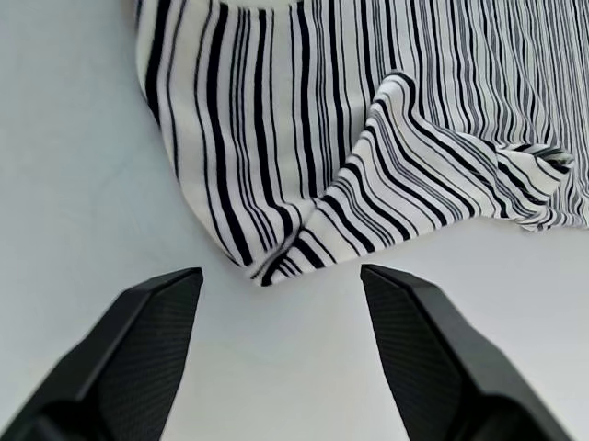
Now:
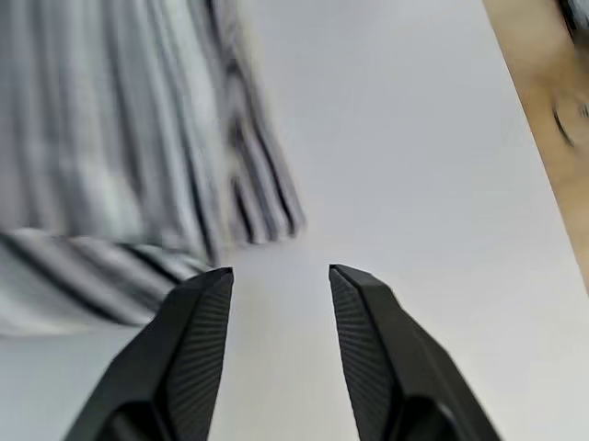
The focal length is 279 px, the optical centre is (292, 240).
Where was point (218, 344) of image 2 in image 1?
on the gripper
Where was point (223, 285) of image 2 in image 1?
on the gripper
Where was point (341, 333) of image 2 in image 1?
on the gripper
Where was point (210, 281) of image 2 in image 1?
on the gripper
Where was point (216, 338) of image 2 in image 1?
on the gripper
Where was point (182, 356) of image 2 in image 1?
on the gripper
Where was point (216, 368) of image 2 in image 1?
on the gripper
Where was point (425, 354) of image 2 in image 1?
on the gripper
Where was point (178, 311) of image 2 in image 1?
on the gripper
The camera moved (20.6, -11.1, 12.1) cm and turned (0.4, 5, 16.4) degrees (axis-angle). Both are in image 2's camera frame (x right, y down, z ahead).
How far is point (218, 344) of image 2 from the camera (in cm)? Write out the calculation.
Match in image 1: it moves with the camera, so can't triangulate
Estimated depth ≈ 8.2 cm
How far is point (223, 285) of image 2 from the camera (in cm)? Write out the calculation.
Match in image 1: it moves with the camera, so can't triangulate
Estimated depth ≈ 8.8 cm
